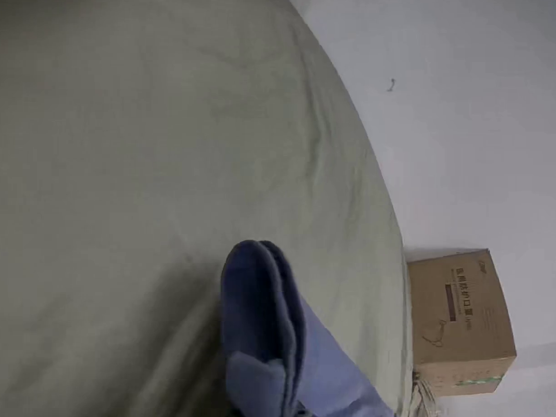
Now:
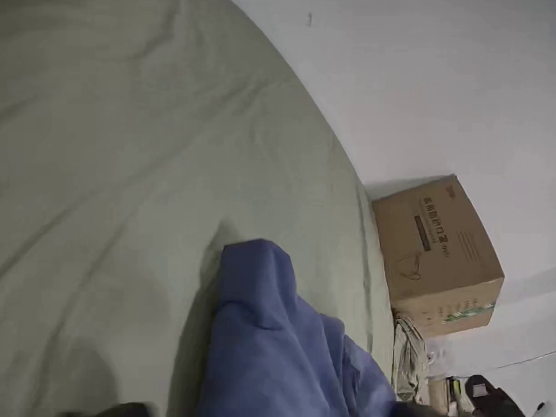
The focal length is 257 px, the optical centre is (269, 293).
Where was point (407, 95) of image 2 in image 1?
[461, 174]
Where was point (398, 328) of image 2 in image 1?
[415, 389]
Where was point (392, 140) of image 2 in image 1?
[439, 212]
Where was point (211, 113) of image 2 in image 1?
[344, 236]
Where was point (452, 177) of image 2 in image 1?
[486, 252]
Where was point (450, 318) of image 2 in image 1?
[461, 383]
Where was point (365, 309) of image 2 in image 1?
[399, 380]
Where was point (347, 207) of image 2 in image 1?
[397, 284]
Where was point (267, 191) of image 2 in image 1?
[367, 304]
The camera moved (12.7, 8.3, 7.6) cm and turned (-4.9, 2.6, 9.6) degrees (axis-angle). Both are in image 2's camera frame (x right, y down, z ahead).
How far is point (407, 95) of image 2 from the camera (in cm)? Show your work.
In image 1: (461, 174)
Lens distortion: too large to triangulate
Depth by eye ≈ 71.1 cm
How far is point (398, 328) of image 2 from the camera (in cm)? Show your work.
In image 1: (415, 389)
Lens distortion: too large to triangulate
Depth by eye ≈ 88.6 cm
